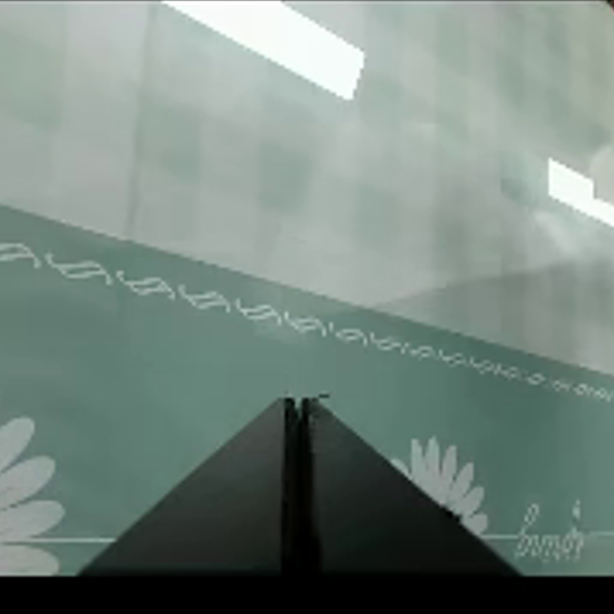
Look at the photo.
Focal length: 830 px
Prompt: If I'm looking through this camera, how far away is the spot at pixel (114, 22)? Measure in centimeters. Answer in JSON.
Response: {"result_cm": 39.0}

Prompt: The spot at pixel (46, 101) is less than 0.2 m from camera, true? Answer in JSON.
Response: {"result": false}

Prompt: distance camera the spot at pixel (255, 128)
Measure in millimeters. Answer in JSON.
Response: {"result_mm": 446}

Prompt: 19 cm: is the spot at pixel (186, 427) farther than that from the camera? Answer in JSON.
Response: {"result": true}

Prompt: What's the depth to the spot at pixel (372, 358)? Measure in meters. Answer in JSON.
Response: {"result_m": 0.489}

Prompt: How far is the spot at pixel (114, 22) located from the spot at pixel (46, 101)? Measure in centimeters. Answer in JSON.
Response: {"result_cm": 5.9}

